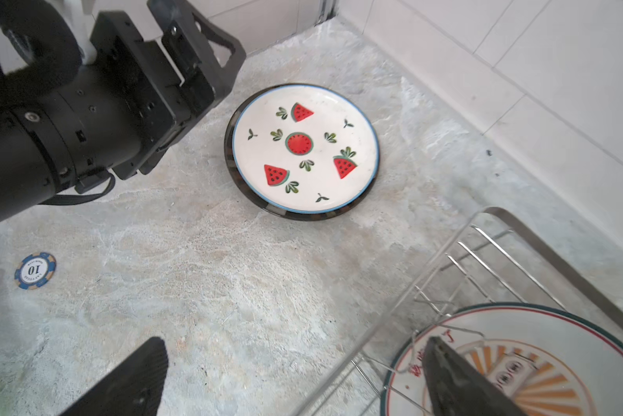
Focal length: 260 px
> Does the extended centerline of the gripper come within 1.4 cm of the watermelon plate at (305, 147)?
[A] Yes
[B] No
[B] No
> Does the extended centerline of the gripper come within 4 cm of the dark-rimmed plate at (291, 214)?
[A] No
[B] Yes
[A] No
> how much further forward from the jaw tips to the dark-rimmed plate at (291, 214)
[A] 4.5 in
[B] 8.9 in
[B] 8.9 in
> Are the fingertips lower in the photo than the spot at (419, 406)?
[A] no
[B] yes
[A] no
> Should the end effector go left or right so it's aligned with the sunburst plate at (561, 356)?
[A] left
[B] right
[B] right
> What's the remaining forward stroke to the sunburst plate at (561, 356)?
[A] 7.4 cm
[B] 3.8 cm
[A] 7.4 cm
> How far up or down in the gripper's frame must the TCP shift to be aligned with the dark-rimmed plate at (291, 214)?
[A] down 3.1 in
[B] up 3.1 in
[A] down 3.1 in
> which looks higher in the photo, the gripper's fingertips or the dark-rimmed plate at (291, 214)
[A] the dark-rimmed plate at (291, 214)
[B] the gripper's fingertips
[A] the dark-rimmed plate at (291, 214)
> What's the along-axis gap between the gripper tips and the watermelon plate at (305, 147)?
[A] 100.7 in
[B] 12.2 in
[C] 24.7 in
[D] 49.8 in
[B] 12.2 in
